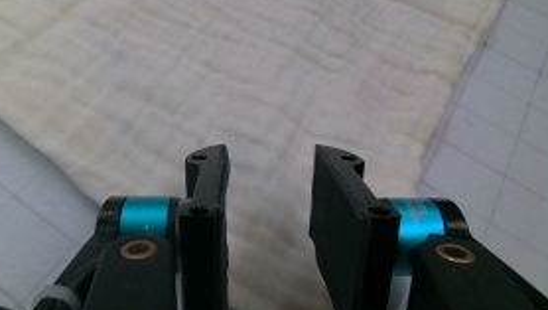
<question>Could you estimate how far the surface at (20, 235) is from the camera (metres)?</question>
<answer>0.108 m</answer>
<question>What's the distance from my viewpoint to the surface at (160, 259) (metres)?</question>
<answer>0.065 m</answer>
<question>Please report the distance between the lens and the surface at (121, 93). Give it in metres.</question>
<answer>0.139 m</answer>
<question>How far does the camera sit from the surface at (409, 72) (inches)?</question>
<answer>6.7 in</answer>
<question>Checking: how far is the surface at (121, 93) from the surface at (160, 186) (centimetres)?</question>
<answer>3.8 cm</answer>
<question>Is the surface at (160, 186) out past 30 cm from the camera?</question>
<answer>nope</answer>
